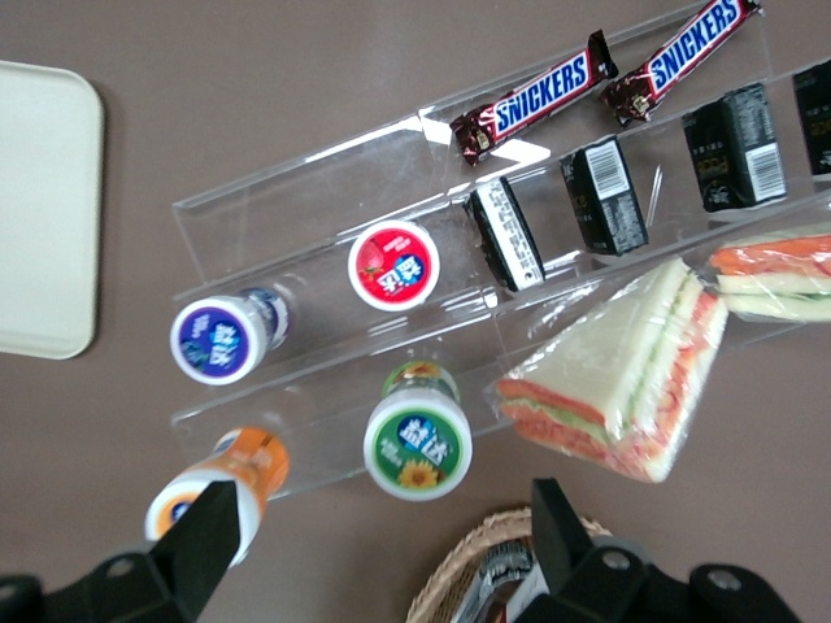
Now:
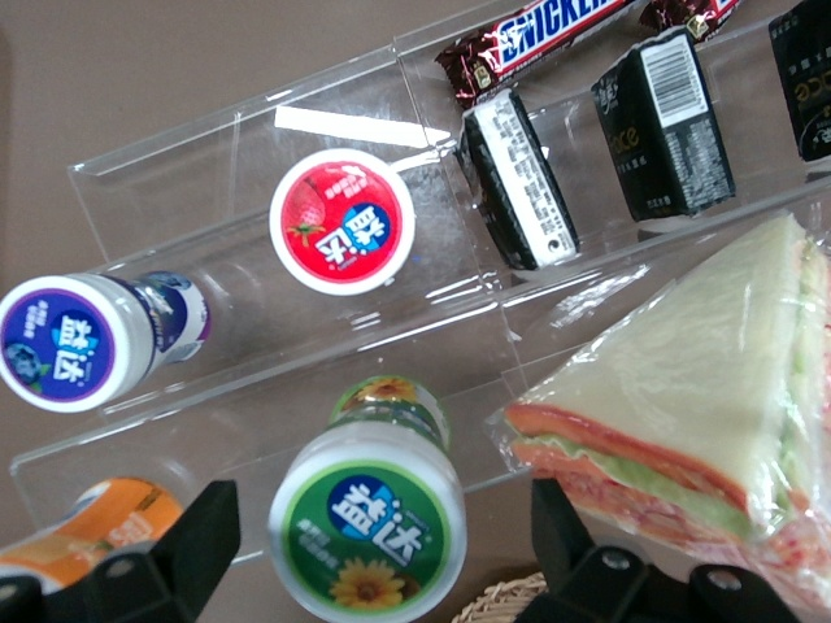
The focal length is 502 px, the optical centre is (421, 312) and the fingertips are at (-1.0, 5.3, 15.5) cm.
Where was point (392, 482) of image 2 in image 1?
[431, 419]
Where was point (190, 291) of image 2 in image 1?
[277, 302]
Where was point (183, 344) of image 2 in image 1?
[276, 338]
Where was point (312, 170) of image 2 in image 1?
[375, 234]
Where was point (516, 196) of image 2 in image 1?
[504, 244]
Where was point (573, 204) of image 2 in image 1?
[549, 231]
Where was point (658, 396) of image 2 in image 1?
[579, 374]
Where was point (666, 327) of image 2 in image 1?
[590, 333]
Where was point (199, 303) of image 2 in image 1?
[283, 310]
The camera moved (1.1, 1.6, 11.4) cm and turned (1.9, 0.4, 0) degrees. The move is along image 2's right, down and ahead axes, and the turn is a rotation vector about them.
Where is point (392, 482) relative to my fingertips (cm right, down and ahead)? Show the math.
Match in image 1: (431, 419)
Lens distortion: small
With the camera's turn undone = (431, 419) rotated by (-1.9, -0.4, 0) degrees = (428, 437)
Shift in y = 437 - 482 = -45 px
Pixels from centre = 437 - 312 = 125 px
Depth = (focal length * move down - pixels from centre * move ahead) / shift = (502 * 1.6 - 125 * 11.4) / (-45) = (803.2 - 1425) / (-45) = -621.8 / (-45) = 13.8 cm
Right of the camera = (x - centre x) * depth / focal length = (392 - 421) * 13.8 / 502 = -0.8 cm
Down from the camera = (y - centre y) * depth / focal length = (482 - 312) * 13.8 / 502 = 4.7 cm
Offset = (right, down, depth) - fingertips = (-0.8, 4.7, 13.8) - (-1.0, 5.3, 15.5) = (0.2, -0.6, -1.7) cm
Between the fingers? yes
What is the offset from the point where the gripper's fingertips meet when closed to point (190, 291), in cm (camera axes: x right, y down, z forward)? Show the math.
Match in image 1: (277, 302)
Lens distortion: small
With the camera's turn undone = (277, 302) rotated by (-1.9, -0.4, 0) degrees = (273, 319)
Shift in x = 273 - 190 = 83 px
Pixels from centre = 273 - 421 = -148 px
Depth = (focal length * move right - pixels from centre * move ahead) / shift = (502 * 1.1 - (-148) * 11.4) / 83 = (552.2 - (-1687.2)) / 83 = 2239.4 / 83 = 27.0 cm
Right of the camera = (x - centre x) * depth / focal length = (190 - 421) * 27.0 / 502 = -12.4 cm
Down from the camera = (y - centre y) * depth / focal length = (291 - 312) * 27.0 / 502 = -1.1 cm
Offset = (right, down, depth) - fingertips = (-12.4, -1.1, 27.0) - (-1.0, 5.3, 15.5) = (-11.4, -6.4, 11.5) cm
Between the fingers? no
